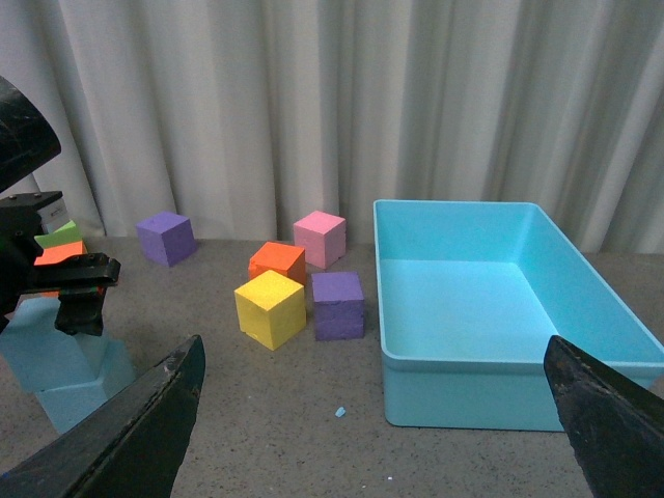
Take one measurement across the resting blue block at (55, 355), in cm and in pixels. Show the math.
True size ≈ 8.1 cm
Opposite edges: (9, 323), (92, 381)
Size in the image = √((92 − 9)² + (381 − 323)²) = 101 px
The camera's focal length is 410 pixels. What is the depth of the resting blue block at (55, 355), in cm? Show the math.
Depth = focal length × true size / size in the image = 410 × 8.1 / 101 = 32.9 cm
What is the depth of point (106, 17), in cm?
54.0
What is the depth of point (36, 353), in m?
0.332
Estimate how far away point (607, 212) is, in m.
0.668
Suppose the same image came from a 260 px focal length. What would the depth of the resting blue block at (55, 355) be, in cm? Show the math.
Depth = focal length × true size / size in the image = 260 × 8.1 / 101 = 20.9 cm
